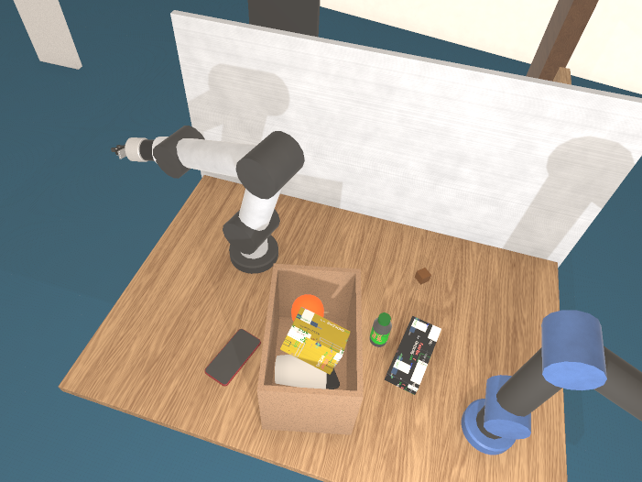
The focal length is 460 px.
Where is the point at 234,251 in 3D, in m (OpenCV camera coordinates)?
(-0.245, 0.030, 1.313)

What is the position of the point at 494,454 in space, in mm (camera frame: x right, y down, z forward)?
(380, 471, 1026)

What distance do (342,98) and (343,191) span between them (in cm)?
31.9

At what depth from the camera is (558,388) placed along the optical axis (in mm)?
801

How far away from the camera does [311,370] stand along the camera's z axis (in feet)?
3.378

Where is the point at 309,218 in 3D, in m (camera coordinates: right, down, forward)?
(-0.038, -0.071, 1.458)

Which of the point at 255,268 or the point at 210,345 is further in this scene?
the point at 255,268

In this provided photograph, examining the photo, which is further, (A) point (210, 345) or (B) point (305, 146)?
(B) point (305, 146)

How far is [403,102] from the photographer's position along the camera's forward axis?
115.4cm

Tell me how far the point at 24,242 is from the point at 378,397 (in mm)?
1824

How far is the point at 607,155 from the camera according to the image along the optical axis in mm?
1105

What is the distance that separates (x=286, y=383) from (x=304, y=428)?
104mm

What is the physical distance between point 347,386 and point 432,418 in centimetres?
20.9

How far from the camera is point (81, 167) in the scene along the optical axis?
95.60 inches

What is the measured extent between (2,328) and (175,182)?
100.5 cm

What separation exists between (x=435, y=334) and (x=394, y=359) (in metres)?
0.132

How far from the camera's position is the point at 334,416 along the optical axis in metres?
0.956

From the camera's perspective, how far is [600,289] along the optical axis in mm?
2098

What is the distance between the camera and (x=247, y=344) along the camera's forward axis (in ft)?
3.806

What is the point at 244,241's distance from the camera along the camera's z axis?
1210 mm
